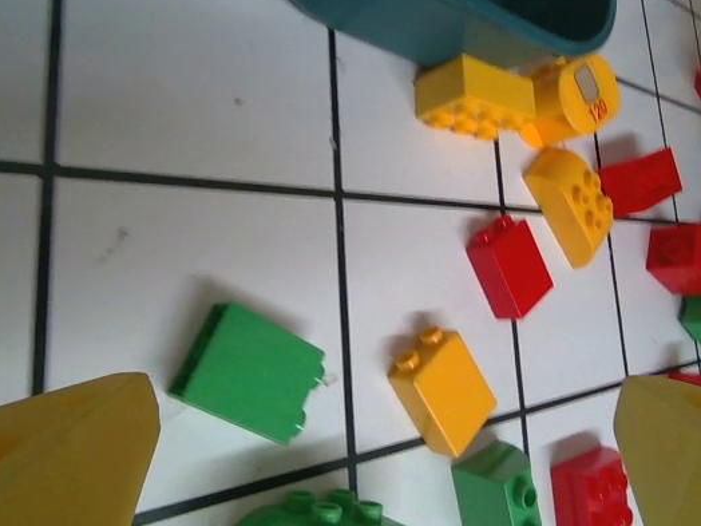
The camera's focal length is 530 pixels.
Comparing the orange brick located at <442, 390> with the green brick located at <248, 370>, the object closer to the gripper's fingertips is the green brick.
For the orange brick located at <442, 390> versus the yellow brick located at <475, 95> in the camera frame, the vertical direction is down.
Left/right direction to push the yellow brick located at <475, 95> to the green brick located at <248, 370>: left.
